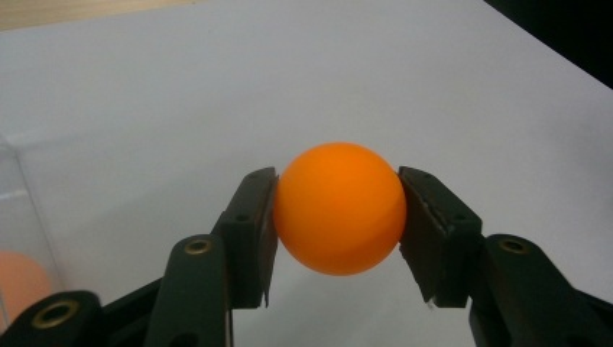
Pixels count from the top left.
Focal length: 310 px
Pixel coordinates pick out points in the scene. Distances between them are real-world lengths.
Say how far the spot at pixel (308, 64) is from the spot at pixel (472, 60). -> ~20.4 cm
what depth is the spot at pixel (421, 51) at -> ~34.5 cm
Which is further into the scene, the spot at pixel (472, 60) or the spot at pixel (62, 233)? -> the spot at pixel (472, 60)
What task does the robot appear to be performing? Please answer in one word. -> Grasping
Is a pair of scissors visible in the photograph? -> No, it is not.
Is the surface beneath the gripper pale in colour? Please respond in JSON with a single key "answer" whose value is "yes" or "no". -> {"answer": "yes"}
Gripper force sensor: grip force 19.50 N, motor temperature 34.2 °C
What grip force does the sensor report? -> 19.50 N
